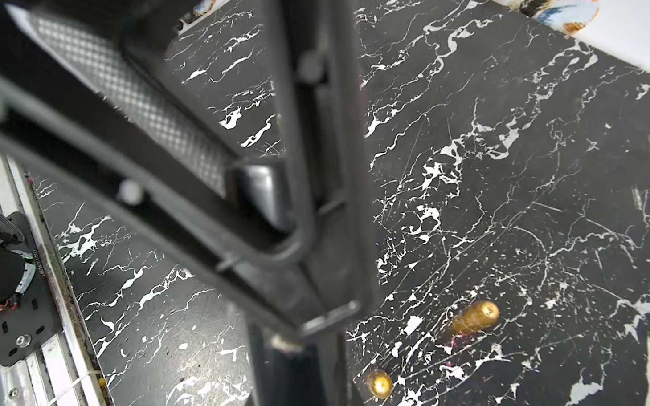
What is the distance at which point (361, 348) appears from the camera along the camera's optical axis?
0.963 feet

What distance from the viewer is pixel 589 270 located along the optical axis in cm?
30.4

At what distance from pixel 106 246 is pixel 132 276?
0.206 ft

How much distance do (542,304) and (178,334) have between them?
1.223 feet

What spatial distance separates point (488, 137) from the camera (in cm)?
38.2

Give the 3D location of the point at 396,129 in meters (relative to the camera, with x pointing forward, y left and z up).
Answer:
(0.403, -0.091, 0.088)

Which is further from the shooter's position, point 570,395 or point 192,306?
point 192,306

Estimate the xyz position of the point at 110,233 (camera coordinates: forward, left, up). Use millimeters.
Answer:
(383, 288, -38)

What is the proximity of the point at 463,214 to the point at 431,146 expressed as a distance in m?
0.092

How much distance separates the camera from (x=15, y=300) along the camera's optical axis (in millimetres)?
342

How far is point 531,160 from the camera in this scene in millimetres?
363

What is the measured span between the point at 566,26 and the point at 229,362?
0.606 m

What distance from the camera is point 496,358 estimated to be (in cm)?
27.9

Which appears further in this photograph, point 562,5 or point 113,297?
point 562,5

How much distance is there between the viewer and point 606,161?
13.84 inches

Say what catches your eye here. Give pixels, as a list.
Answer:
- lipstick (300, 388)

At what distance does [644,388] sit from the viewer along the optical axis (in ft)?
0.850

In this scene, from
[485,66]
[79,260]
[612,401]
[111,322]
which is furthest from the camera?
[485,66]
